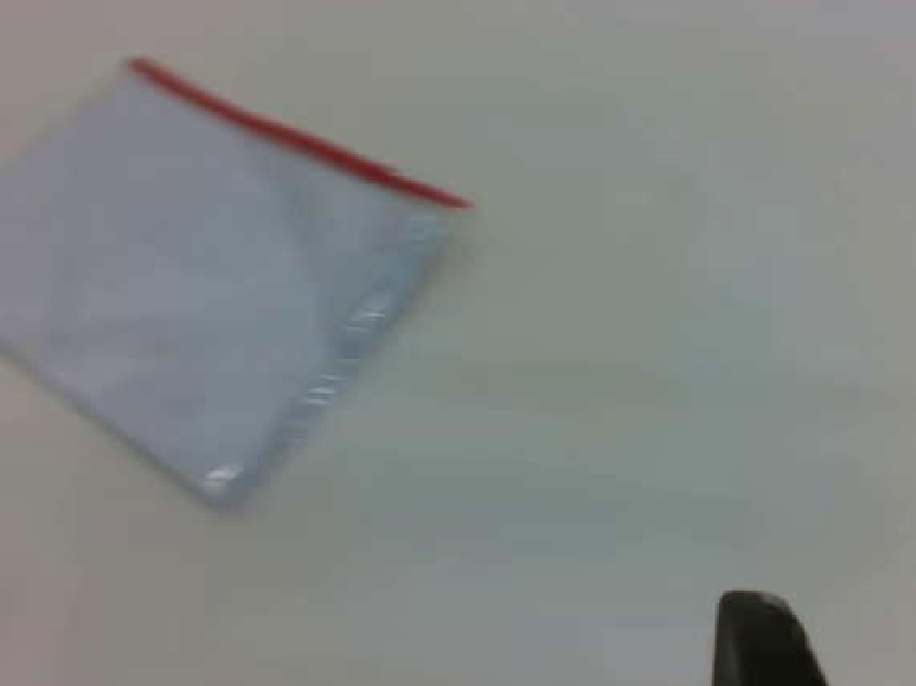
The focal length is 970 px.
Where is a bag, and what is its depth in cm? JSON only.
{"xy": [210, 289], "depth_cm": 61.5}
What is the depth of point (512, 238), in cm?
61.5
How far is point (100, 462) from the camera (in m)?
0.56
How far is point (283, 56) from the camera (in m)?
0.70
